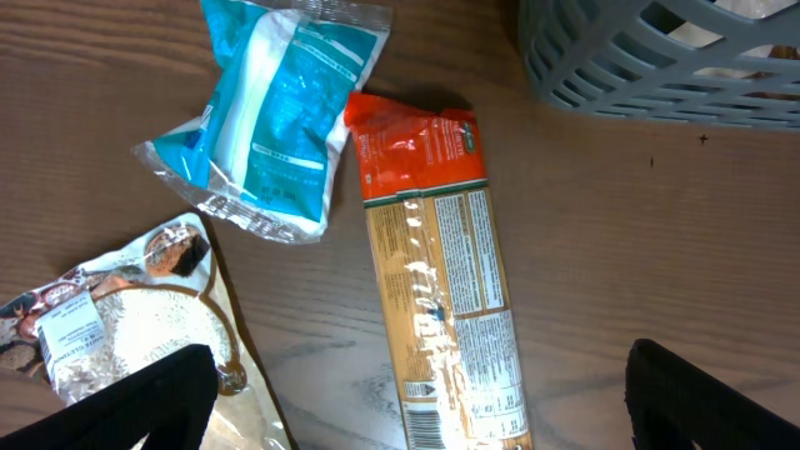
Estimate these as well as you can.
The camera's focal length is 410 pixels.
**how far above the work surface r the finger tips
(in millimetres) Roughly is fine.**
191 mm

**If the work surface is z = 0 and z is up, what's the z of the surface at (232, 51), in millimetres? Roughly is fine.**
51 mm

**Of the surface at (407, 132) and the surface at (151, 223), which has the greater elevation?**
The surface at (407, 132)

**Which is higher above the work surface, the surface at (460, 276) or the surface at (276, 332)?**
The surface at (460, 276)

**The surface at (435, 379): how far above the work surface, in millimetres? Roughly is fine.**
32 mm

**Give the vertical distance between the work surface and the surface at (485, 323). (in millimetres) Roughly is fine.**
34 mm

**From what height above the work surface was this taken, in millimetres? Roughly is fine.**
285 mm

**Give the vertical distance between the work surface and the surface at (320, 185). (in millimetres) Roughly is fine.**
34 mm

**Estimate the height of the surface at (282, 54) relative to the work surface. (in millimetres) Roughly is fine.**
50 mm

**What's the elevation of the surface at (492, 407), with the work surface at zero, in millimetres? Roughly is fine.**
35 mm

